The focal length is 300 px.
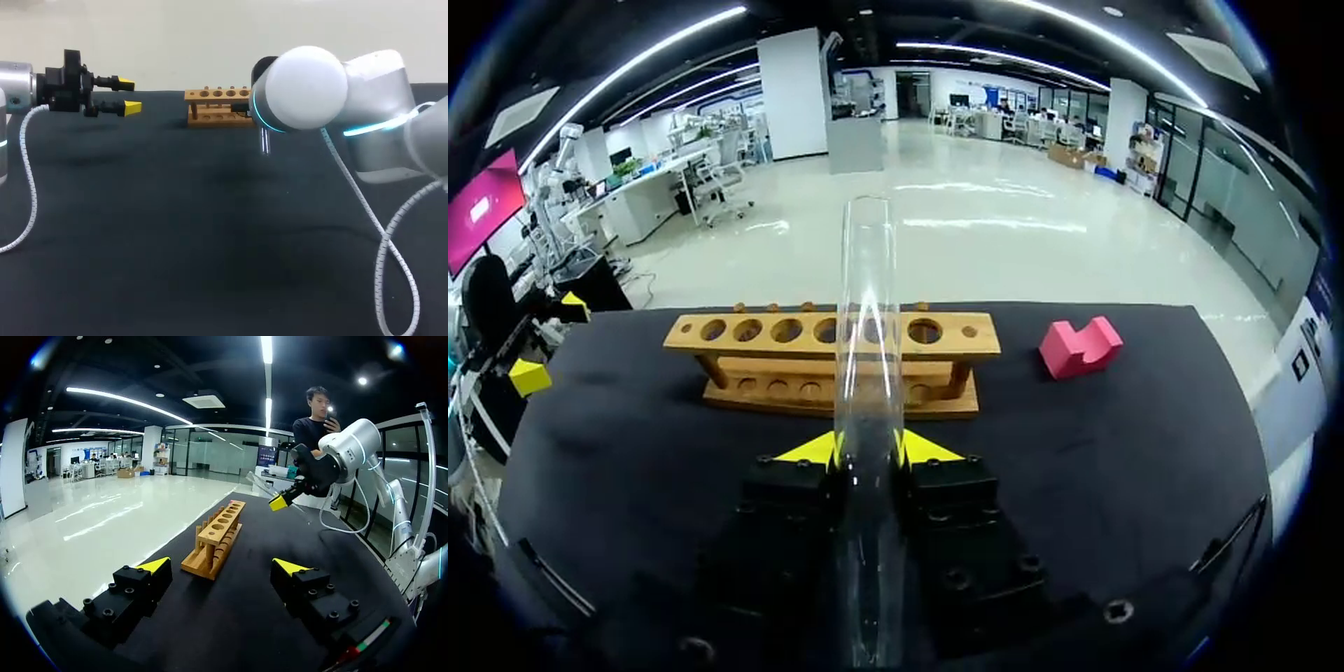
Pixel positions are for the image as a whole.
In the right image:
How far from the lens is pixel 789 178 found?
3.381 meters

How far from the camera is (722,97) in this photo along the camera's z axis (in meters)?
3.793

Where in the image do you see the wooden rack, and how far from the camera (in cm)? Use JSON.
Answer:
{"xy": [825, 332], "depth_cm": 19.3}

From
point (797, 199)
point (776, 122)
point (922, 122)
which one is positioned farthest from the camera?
point (922, 122)

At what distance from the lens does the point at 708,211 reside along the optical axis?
8.704 feet

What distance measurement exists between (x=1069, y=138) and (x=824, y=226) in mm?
5910

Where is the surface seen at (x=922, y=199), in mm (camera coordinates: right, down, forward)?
(418, -1194, 2604)

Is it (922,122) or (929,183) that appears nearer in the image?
(929,183)

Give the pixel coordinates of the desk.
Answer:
(1119, 462)

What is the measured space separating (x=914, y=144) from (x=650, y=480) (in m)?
5.351

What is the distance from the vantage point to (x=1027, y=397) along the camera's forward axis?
234 mm

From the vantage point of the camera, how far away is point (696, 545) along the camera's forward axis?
5.67 inches

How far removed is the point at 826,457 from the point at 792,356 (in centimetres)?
10.1

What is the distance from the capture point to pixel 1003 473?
0.615ft

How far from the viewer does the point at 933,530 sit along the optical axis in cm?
6.0

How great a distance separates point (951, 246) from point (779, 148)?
374.5 centimetres

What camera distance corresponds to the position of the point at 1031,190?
9.485ft

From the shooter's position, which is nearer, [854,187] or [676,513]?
[676,513]

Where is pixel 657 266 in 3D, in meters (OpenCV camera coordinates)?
(-1.919, -0.514, 2.021)
